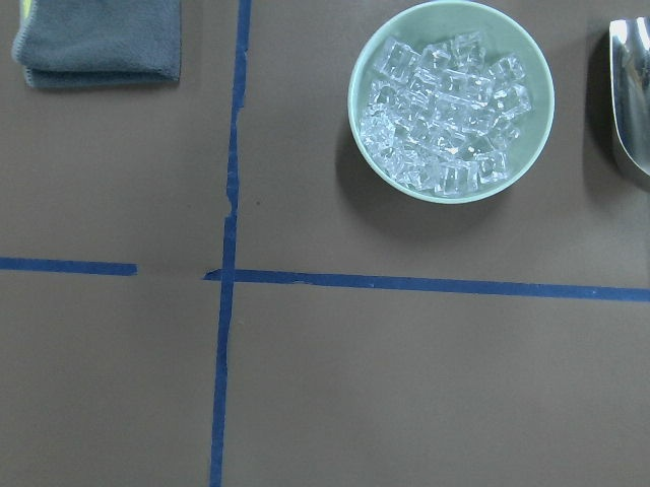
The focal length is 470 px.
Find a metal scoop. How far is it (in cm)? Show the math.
Position in the image: (628, 35)
Opposite edges: (629, 19), (629, 178)
Size in pixels = 178 - 19 = 159 px
Actual size ≈ 12.3 cm
Distance from the camera = focal length × actual size / size in pixels = 470 × 12.3 / 159 = 36.4 cm
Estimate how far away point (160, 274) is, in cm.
37.1
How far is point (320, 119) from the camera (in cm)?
37.0
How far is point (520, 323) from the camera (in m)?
0.364
